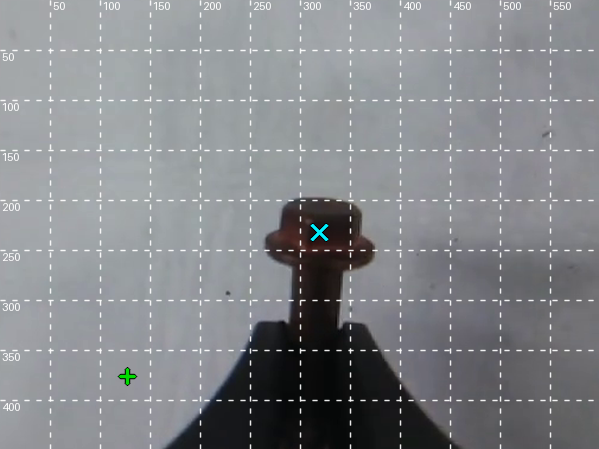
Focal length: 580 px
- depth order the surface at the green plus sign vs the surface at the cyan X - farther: surface at the green plus sign
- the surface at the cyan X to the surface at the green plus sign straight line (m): 0.161
